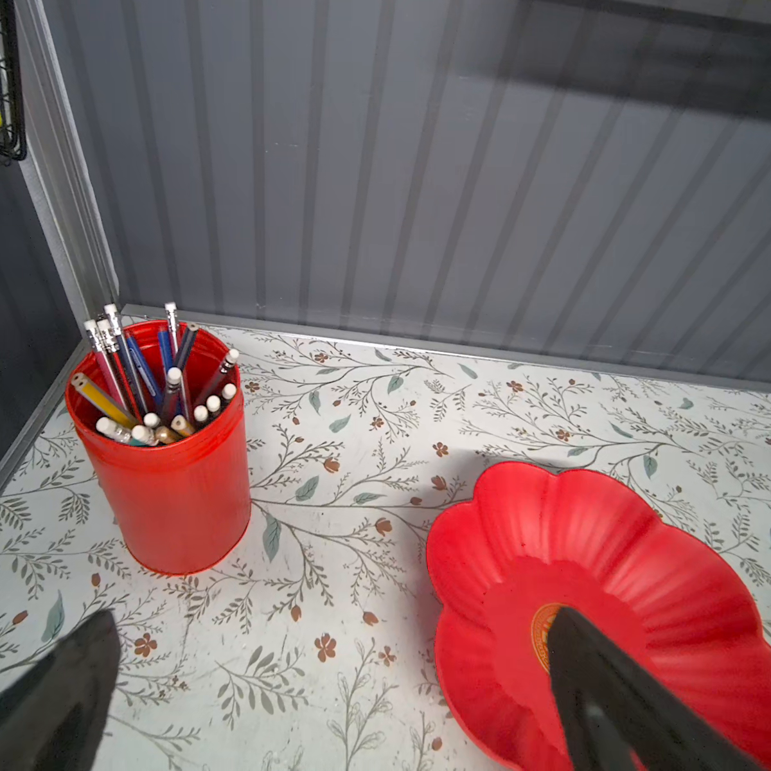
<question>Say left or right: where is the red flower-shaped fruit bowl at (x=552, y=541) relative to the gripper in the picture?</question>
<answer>right</answer>
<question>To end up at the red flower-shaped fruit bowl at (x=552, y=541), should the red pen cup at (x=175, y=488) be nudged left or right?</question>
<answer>right</answer>
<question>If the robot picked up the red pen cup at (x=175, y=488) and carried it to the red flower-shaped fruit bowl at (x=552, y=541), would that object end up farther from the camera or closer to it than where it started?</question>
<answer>farther</answer>
